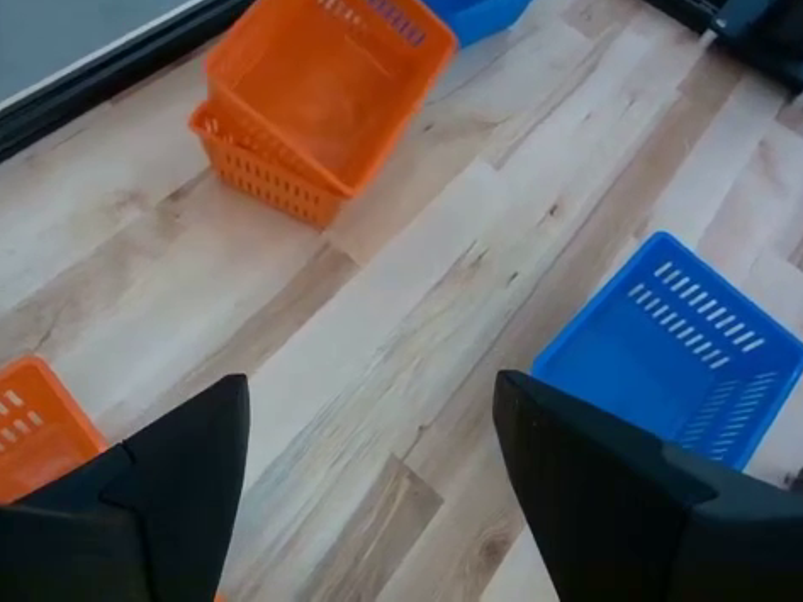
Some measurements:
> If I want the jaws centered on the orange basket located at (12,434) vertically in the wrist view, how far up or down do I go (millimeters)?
107mm down
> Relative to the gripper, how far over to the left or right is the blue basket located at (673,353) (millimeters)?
234mm to the right
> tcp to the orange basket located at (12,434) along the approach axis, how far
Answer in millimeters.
147mm
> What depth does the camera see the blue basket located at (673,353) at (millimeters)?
381mm
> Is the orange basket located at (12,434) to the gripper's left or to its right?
Left
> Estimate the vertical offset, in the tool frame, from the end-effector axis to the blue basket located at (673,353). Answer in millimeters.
108mm down
